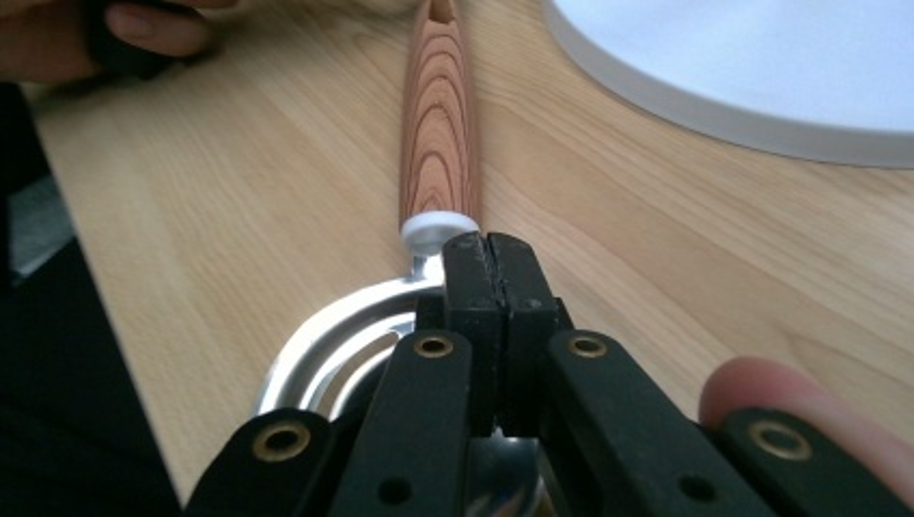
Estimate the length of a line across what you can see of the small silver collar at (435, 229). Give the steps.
Physical span: about 1.5 cm
Edge pixels: (405, 244), (463, 216)
Apparent span = sqrt((463 - 405)^2 + (244 - 216)^2) = 64 px
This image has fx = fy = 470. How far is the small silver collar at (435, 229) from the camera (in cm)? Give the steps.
Distance from the camera = focal length * physical span / apparent span = 470 * 1.5 / 64 = 11.0 cm
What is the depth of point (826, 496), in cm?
4.8
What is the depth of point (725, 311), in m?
0.11
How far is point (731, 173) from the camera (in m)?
0.13
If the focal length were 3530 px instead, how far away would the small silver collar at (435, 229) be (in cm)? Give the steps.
Distance from the camera = focal length * physical span / apparent span = 3530 * 1.5 / 64 = 82.7 cm
